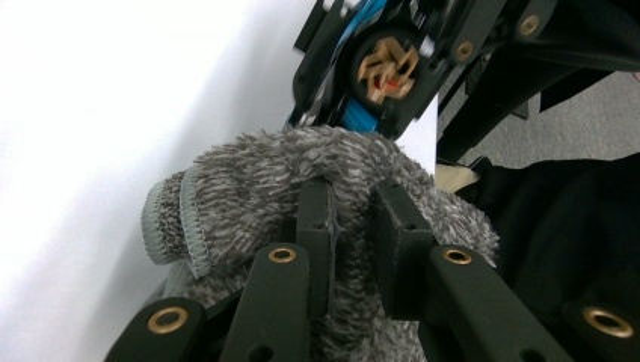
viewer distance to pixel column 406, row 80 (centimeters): 12.2
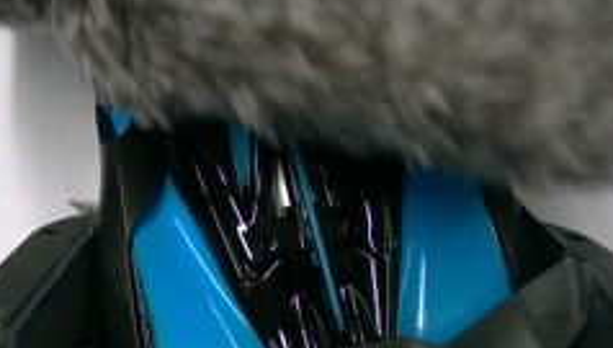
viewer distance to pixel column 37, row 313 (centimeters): 5.9
